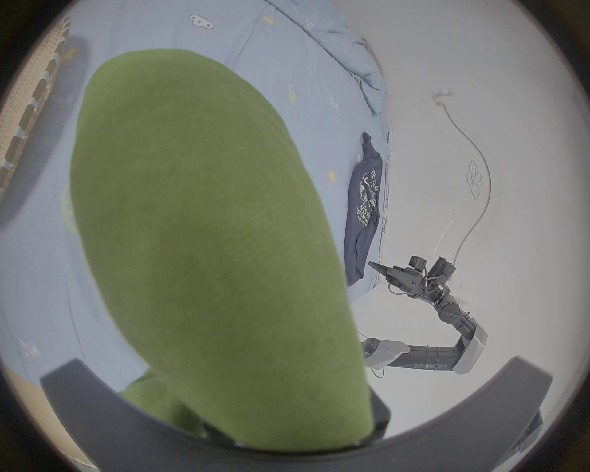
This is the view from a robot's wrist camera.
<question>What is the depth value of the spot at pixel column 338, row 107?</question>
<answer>41.5 cm</answer>
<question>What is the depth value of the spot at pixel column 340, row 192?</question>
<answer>46.6 cm</answer>
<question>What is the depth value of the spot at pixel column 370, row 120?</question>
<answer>64.8 cm</answer>
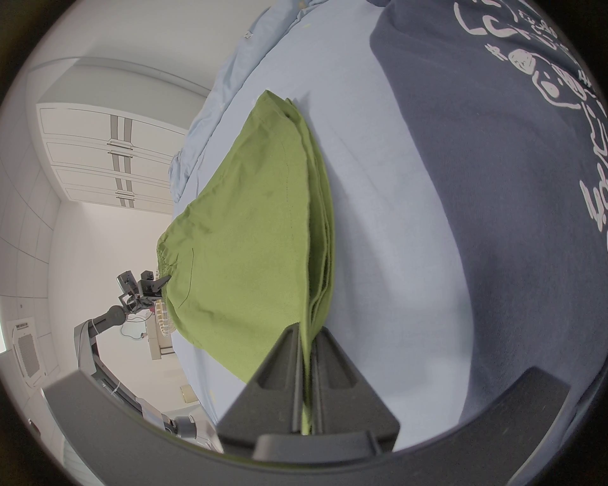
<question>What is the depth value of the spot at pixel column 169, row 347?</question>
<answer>224.6 cm</answer>
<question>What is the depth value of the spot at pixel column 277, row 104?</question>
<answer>12.2 cm</answer>
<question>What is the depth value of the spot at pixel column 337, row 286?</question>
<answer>9.3 cm</answer>
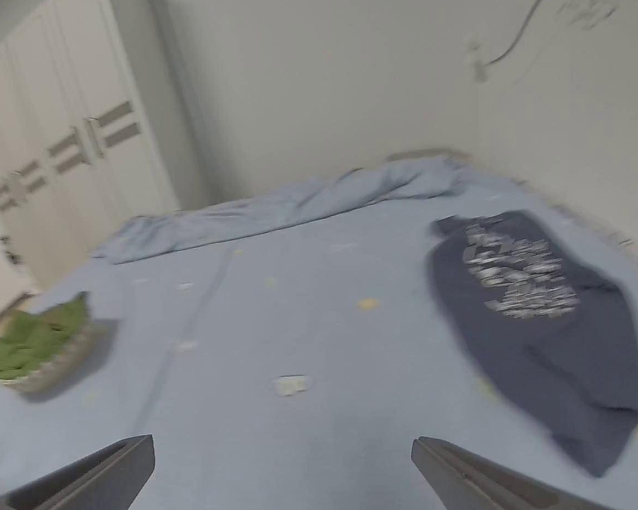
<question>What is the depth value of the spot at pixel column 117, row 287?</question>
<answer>72.6 cm</answer>
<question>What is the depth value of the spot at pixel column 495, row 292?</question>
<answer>43.2 cm</answer>
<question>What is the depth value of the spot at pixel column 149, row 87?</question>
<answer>127.9 cm</answer>
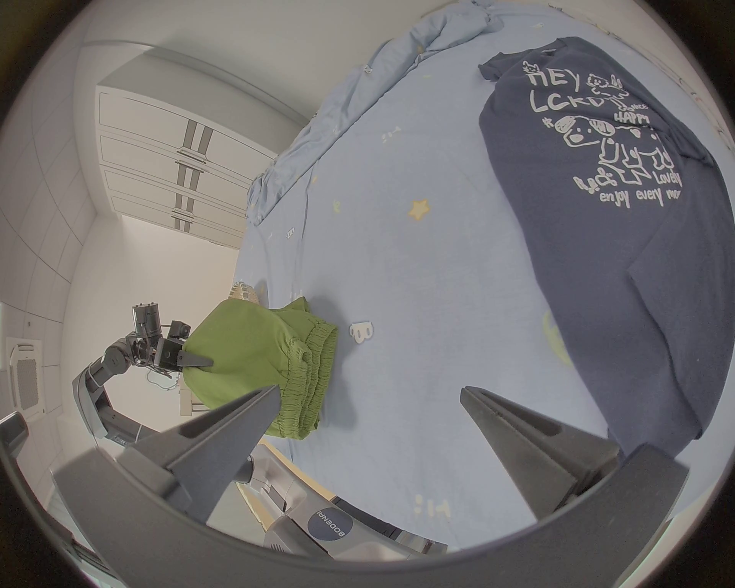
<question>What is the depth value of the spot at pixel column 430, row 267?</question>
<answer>23.8 cm</answer>
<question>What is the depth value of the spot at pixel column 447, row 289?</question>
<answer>21.7 cm</answer>
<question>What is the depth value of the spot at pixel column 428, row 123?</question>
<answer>28.9 cm</answer>
